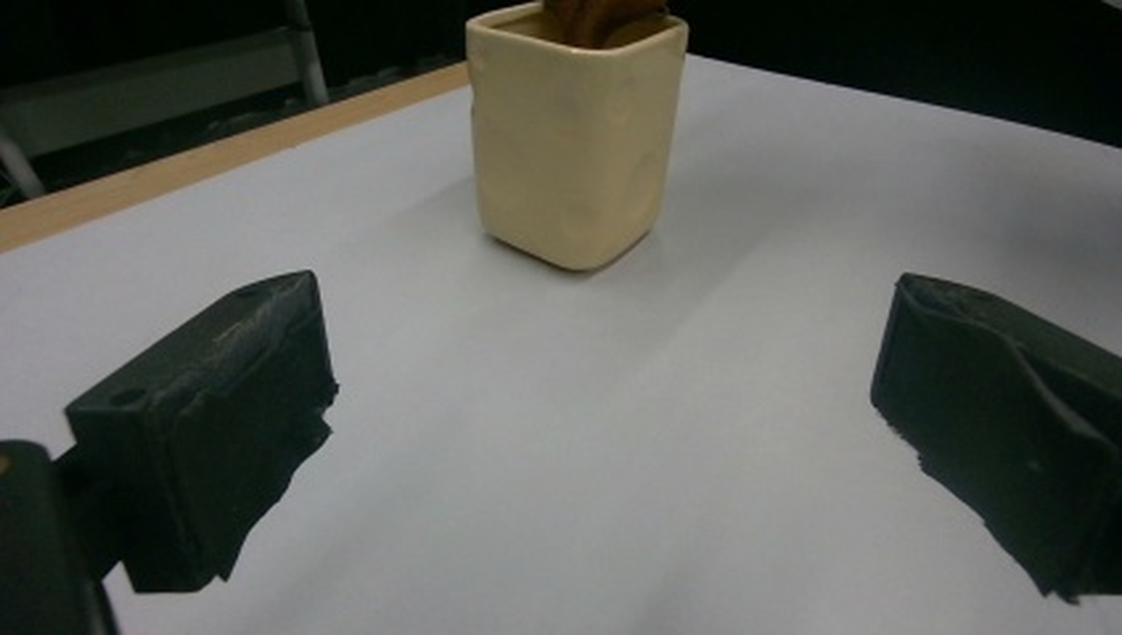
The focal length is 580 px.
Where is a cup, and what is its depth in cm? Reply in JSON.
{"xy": [572, 130], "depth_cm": 24.3}
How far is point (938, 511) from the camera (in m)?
0.199
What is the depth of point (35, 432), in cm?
21.1
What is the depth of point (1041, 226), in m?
0.351
